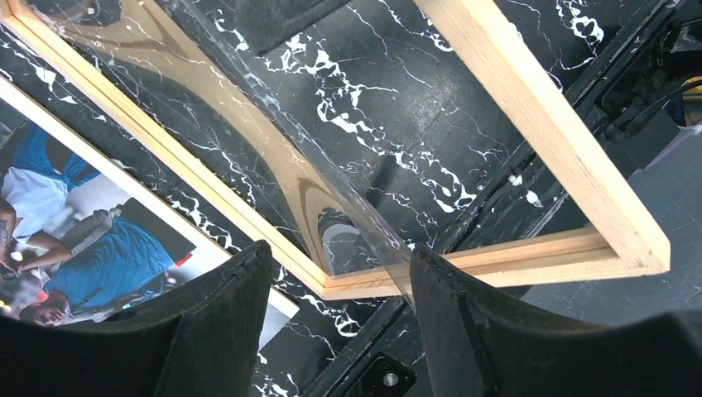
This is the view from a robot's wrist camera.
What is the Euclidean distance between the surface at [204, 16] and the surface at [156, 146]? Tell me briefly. 5.6 inches or so.
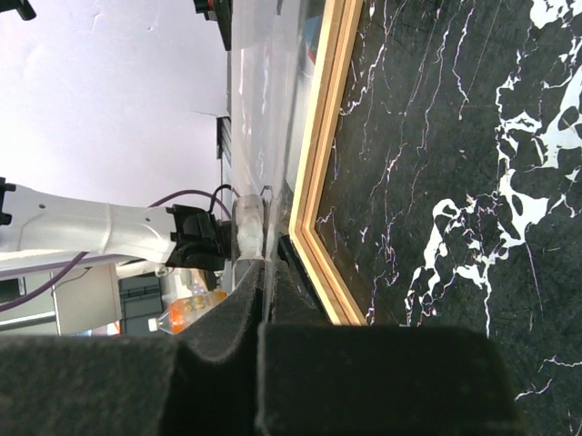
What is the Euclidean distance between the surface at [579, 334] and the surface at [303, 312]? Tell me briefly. 5.5 inches or so.
